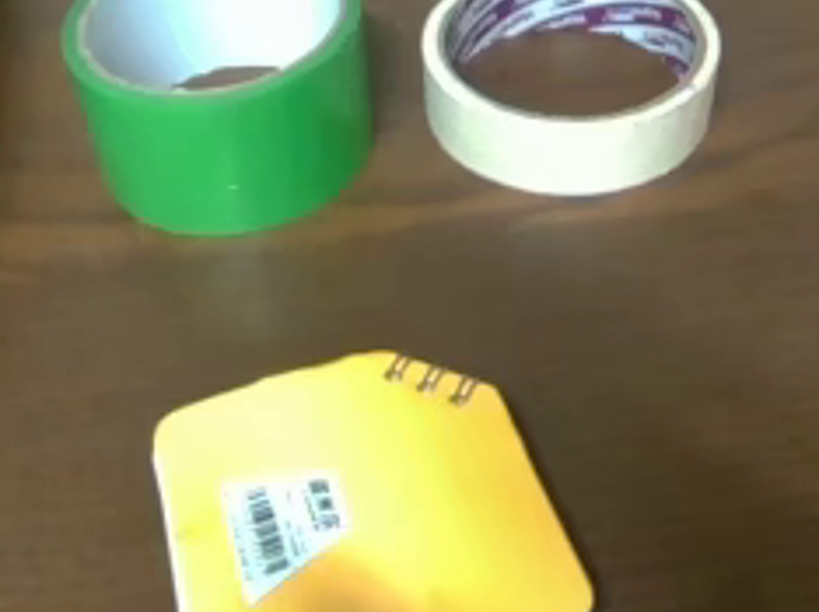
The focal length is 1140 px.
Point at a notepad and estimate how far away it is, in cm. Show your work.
Location: (358, 554)
Edges: (175, 595), (570, 534)
Apparent size = √((570 − 175)² + (595 − 534)²) = 400 px
Physical size ≈ 8.2 cm
Depth = focal length × physical size / apparent size = 1140 × 8.2 / 400 = 23.4 cm
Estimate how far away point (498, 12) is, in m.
0.379
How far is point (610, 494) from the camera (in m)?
0.258
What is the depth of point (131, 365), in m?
0.300
